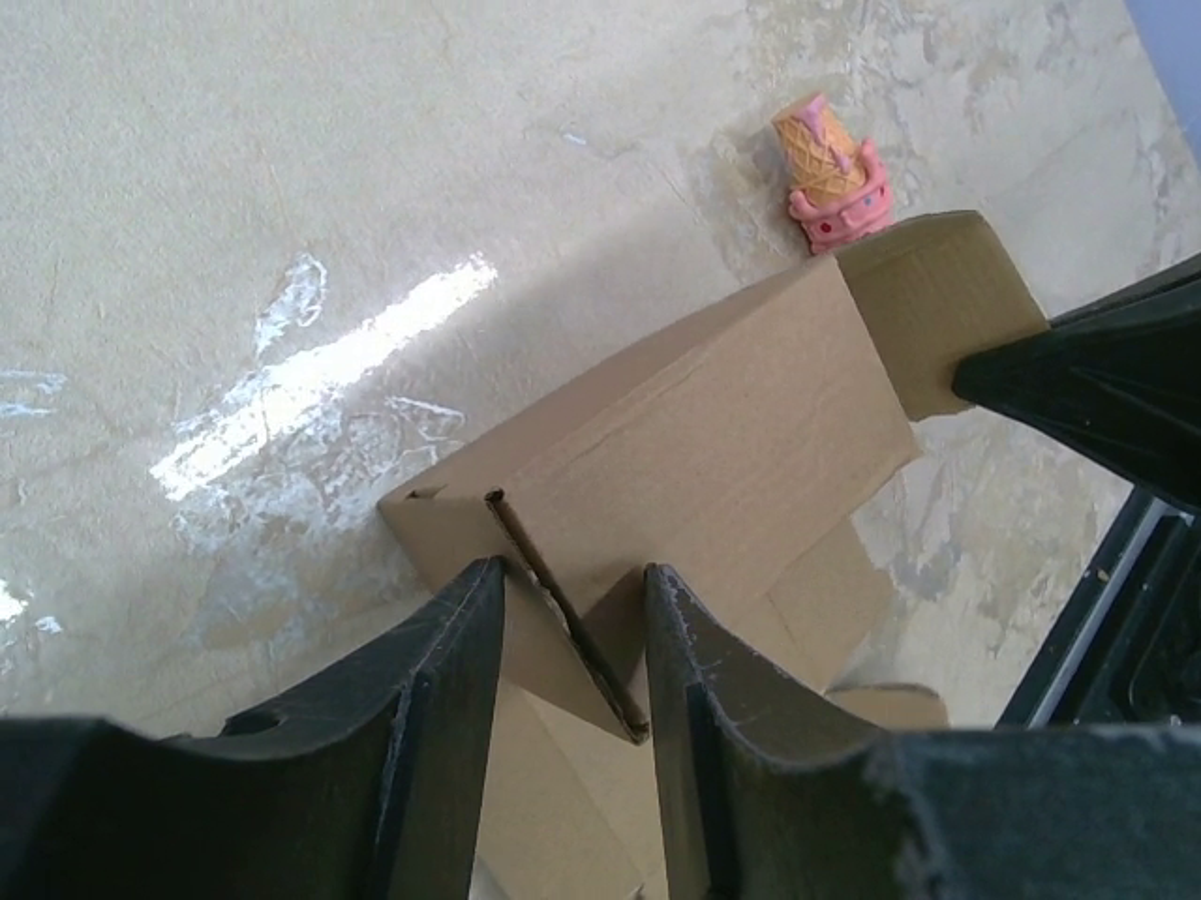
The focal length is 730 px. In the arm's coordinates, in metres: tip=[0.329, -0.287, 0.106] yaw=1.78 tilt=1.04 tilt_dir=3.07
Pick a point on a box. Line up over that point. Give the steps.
Box: at (714, 432)
Going straight down, the gripper lands at: (572, 576)
Offset right in the image ≈ 0.029 m
Offset up in the image ≈ 0.031 m
Image right, in the arm's axes = (cos(yaw), sin(yaw)) = (cos(1.78), sin(1.78)) = (-0.208, 0.978)
Image up, in the arm's axes = (-sin(yaw), cos(yaw)) = (-0.978, -0.208)
Move = offset right × image right + offset up × image up = 0.029 × (-0.208, 0.978) + 0.031 × (-0.978, -0.208) = (-0.036, 0.022) m
New position = tip + move = (0.329, -0.287) + (-0.036, 0.022) = (0.293, -0.265) m
Distance to move = √((-0.036)² + 0.022²) = 0.042 m
Already lined up (within 0.02 m)? 0.042 ≥ 0.02, so no
